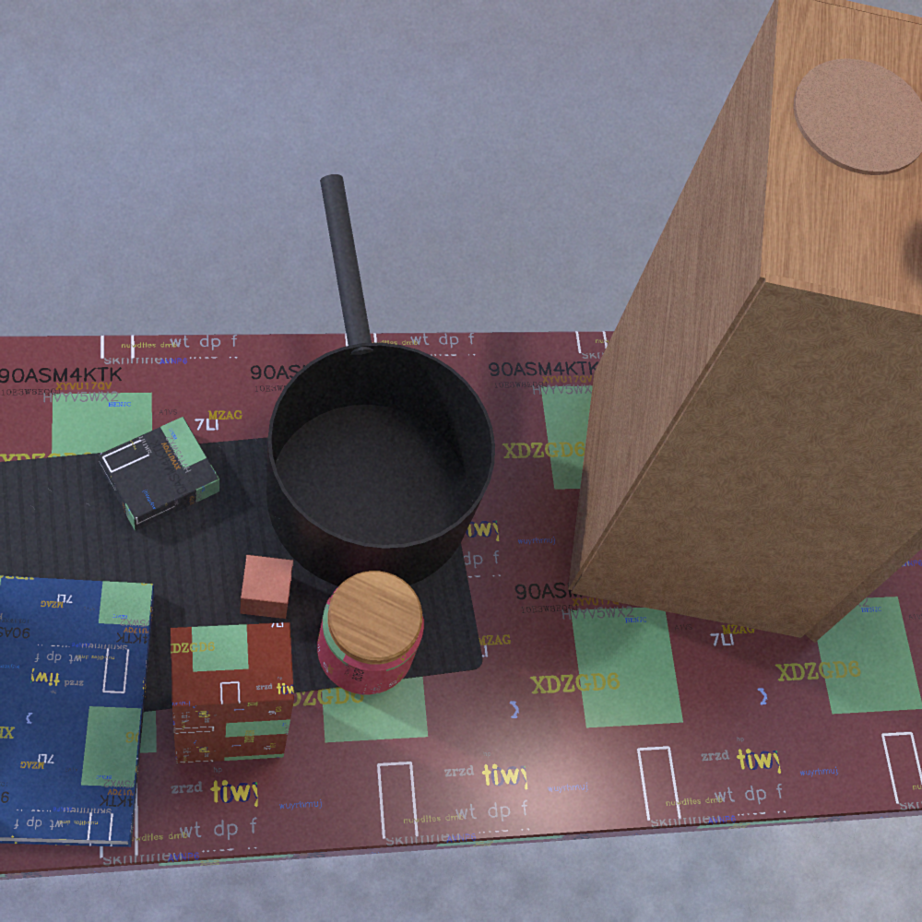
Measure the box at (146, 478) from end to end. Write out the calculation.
Real size ~ 8.8 cm
Edge pixels: (114, 493), (203, 452)
Apparent size = sqrt((203 - 114)**2 + (493 - 452)**2) = 98 px
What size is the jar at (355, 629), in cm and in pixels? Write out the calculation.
Real size ~ 8.5 cm
Edge pixels: (321, 622), (419, 643)
Apparent size = sqrt((419 - 321)**2 + (643 - 622)**2) = 100 px
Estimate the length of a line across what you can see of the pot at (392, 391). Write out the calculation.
Real size ~ 17.1 cm
Edge pixels: (298, 371), (485, 411)
Apparent size = sqrt((485 - 298)**2 + (411 - 371)**2) = 191 px
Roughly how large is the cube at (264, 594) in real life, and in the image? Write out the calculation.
Real size ~ 5.2 cm
Edge pixels: (262, 615), (269, 558)
Apparent size = sqrt((269 - 262)**2 + (615 - 558)**2) = 57 px
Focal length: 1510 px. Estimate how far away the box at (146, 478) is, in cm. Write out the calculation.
Depth = focal length * real size / apparent size = 1510 * 8.8 / 98 = 135.6 cm
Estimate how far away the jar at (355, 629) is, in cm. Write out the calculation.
Depth = focal length * real size / apparent size = 1510 * 8.5 / 100 = 128.3 cm
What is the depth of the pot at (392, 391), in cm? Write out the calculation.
Depth = focal length * real size / apparent size = 1510 * 17.1 / 191 = 135.2 cm
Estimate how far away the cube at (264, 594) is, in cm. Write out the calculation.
Depth = focal length * real size / apparent size = 1510 * 5.2 / 57 = 137.8 cm
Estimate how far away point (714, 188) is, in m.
1.118
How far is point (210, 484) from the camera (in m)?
1.379
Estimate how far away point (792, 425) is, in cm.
107.8
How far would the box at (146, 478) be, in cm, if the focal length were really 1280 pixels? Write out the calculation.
Depth = focal length * real size / apparent size = 1280 * 8.8 / 98 = 114.9 cm
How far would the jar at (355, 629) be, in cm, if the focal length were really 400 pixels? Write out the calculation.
Depth = focal length * real size / apparent size = 400 * 8.5 / 100 = 34.0 cm
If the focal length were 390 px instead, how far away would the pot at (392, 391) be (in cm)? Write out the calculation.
Depth = focal length * real size / apparent size = 390 * 17.1 / 191 = 34.9 cm
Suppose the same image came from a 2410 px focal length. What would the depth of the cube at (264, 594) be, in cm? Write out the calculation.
Depth = focal length * real size / apparent size = 2410 * 5.2 / 57 = 219.9 cm
